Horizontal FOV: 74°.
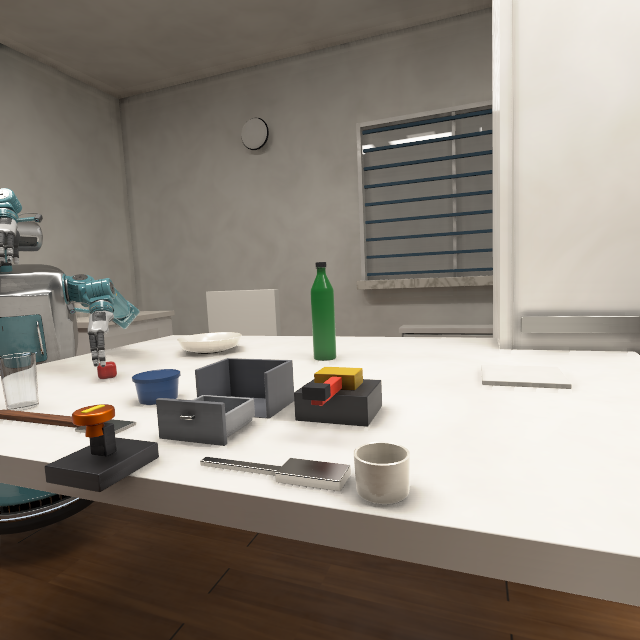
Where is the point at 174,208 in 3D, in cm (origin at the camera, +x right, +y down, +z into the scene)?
(-147.7, -113.2, 426.2)

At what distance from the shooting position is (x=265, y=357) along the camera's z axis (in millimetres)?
1427

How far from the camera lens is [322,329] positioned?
130.8cm

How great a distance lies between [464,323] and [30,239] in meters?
2.934

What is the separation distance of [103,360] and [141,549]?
3.210 ft

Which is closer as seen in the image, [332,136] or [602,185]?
[602,185]

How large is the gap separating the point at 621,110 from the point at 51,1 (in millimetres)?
3479

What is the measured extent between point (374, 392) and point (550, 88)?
1116 mm

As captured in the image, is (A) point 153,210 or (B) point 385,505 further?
(A) point 153,210

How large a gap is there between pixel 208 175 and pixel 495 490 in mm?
4130

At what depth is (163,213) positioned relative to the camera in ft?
14.158

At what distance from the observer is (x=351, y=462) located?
601 mm

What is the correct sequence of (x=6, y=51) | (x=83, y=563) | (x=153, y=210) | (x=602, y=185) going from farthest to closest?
(x=153, y=210)
(x=6, y=51)
(x=83, y=563)
(x=602, y=185)

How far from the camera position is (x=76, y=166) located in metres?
3.881

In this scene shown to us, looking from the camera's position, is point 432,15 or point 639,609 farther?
point 432,15

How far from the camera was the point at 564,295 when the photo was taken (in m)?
1.301

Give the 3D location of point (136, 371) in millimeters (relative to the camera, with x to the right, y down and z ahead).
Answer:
(-566, 159, 1294)

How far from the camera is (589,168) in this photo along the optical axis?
1.241 m

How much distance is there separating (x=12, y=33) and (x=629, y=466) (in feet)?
14.537

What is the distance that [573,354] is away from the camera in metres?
1.252

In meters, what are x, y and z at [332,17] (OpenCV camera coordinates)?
(0.093, -2.259, 3.135)

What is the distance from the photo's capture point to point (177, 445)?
0.692 meters

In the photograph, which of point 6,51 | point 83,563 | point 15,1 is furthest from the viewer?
point 6,51
